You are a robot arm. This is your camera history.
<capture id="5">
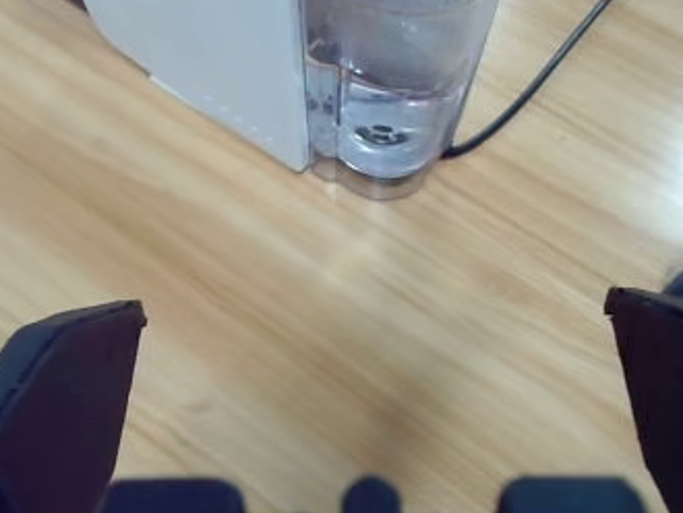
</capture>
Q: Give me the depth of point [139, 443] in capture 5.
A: 32.3 centimeters
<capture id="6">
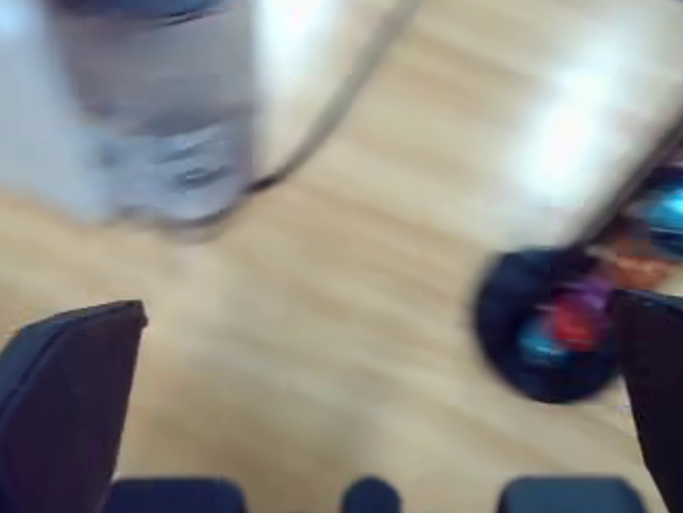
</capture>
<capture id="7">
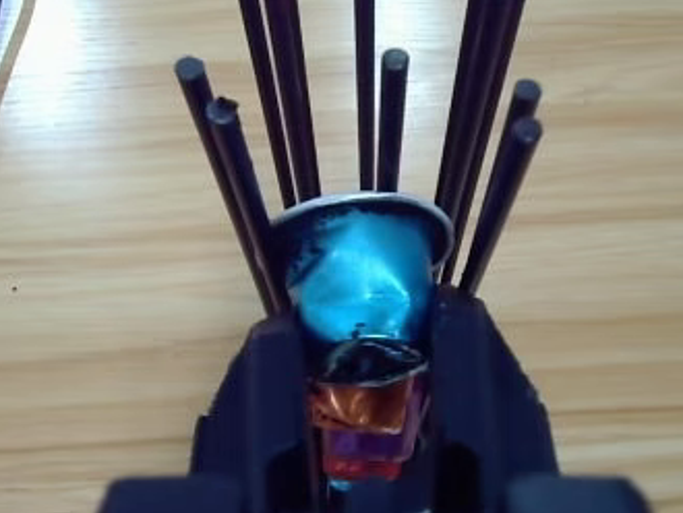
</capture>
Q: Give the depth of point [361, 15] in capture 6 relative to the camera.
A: 50.8 centimeters
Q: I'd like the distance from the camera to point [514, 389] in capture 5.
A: 33.8 centimeters
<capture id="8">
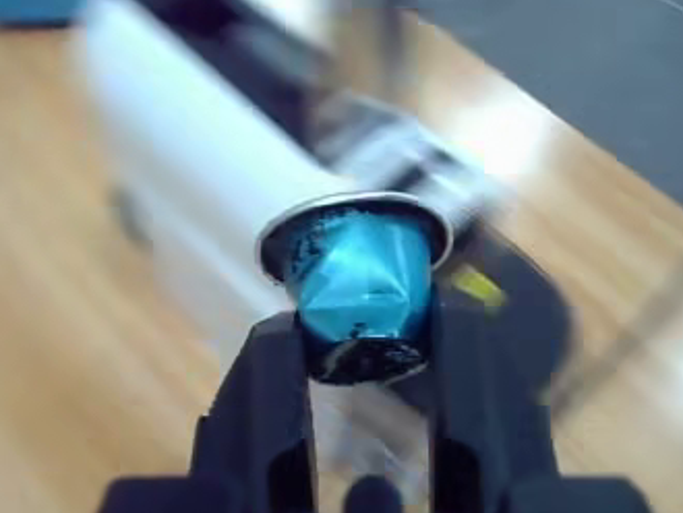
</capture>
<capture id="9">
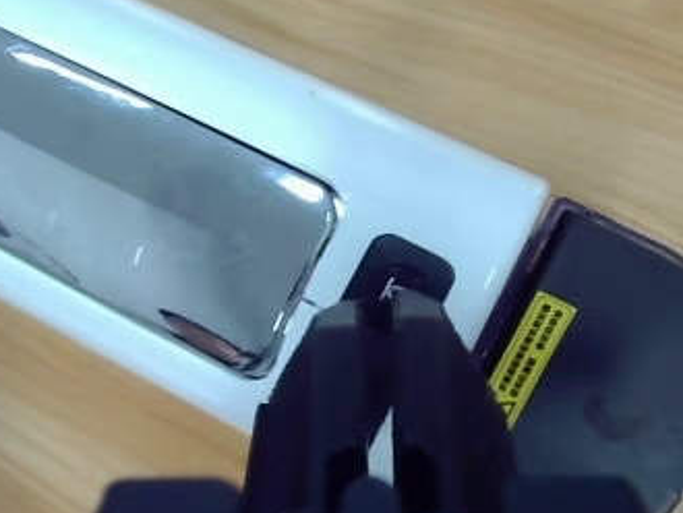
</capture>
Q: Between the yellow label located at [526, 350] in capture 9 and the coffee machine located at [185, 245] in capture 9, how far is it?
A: 10.1 centimeters
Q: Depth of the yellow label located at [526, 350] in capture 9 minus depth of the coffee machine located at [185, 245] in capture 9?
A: 2.9 centimeters
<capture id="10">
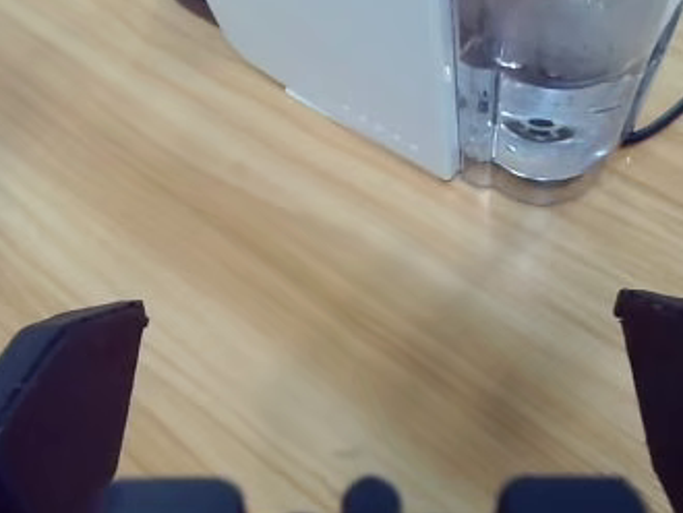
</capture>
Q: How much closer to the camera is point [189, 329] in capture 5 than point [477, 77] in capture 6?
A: 13.8 centimeters
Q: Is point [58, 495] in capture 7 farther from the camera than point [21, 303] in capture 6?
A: No
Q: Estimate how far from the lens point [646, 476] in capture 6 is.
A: 34.7 centimeters
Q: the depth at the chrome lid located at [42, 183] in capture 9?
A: 15.8 centimeters
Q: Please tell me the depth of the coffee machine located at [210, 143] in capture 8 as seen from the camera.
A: 27.7 centimeters
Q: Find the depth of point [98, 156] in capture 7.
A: 32.6 centimeters
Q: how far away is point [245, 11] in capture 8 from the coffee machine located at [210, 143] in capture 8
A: 6.8 centimeters
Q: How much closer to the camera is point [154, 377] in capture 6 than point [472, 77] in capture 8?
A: 29.0 centimeters
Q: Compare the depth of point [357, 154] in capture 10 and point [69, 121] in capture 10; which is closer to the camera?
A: Point [357, 154] in capture 10
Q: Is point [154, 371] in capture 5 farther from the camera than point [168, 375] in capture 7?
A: Yes
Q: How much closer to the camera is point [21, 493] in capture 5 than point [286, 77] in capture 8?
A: 20.0 centimeters
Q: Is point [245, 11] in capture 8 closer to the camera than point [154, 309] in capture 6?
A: Yes
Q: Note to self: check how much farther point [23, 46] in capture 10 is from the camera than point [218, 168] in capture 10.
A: 7.9 centimeters
